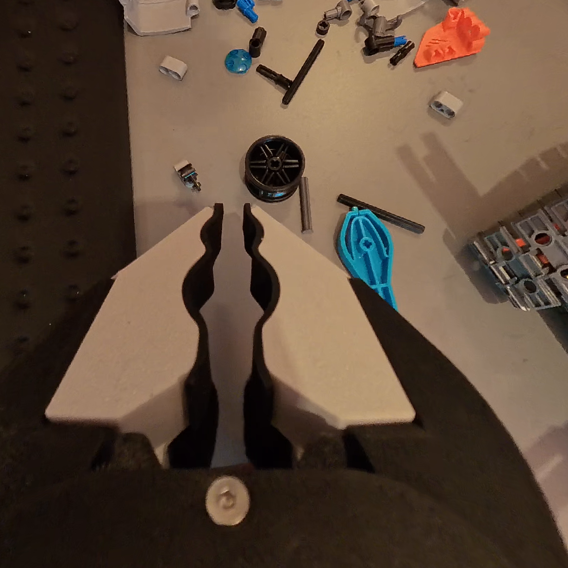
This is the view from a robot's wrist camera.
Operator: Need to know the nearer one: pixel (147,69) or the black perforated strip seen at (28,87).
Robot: The black perforated strip seen at (28,87)
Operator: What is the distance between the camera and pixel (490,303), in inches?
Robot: 8.2 inches
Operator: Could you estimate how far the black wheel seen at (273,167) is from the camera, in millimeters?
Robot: 185 millimeters
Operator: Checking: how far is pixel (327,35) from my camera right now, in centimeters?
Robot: 21.8 centimeters
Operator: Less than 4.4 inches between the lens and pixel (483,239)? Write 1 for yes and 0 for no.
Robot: 0
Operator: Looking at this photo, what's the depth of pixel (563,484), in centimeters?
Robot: 20.1 centimeters
